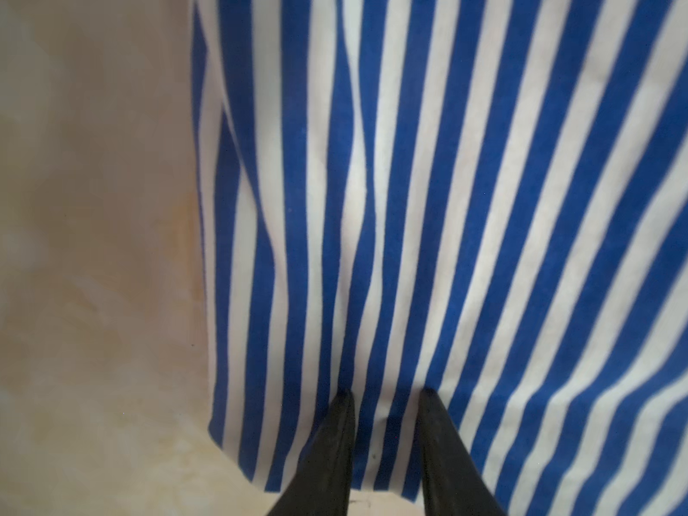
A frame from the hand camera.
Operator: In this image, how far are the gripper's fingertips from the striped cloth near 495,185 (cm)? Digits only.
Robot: 7.5
